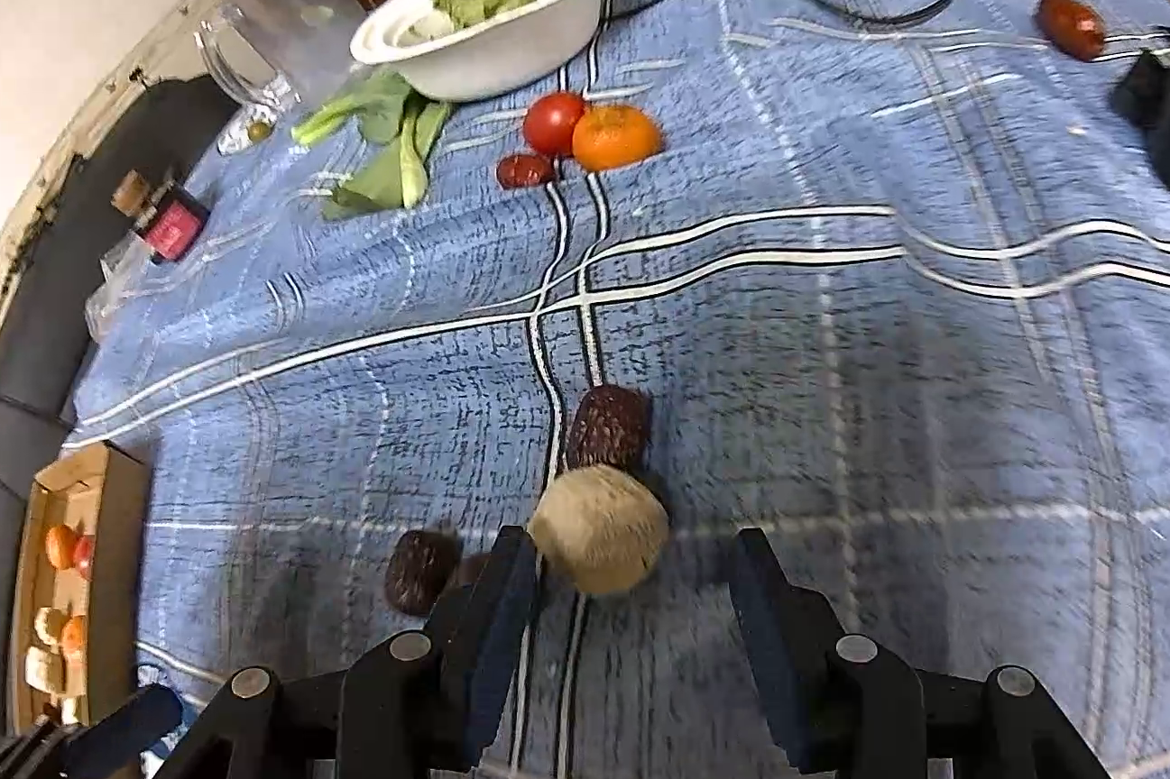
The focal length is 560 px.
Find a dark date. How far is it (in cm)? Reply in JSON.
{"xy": [609, 426], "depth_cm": 14.5}
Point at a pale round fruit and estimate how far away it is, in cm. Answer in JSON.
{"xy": [600, 530], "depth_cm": 12.3}
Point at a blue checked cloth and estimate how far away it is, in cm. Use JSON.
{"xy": [907, 407], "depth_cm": 12.6}
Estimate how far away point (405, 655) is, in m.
0.073
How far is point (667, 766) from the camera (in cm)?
11.3
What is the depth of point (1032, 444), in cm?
11.2
